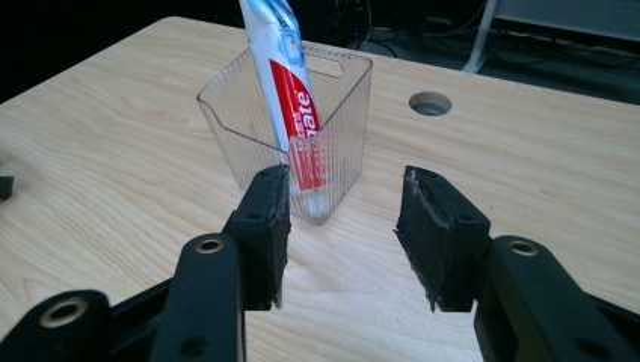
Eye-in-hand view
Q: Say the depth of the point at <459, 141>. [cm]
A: About 34.3 centimetres
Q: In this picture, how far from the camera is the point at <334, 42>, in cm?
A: About 168.2 centimetres
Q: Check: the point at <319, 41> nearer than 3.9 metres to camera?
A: Yes
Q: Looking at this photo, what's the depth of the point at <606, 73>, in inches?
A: About 57.6 inches
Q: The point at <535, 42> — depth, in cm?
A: About 166.7 centimetres
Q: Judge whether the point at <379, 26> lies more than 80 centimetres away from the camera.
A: Yes
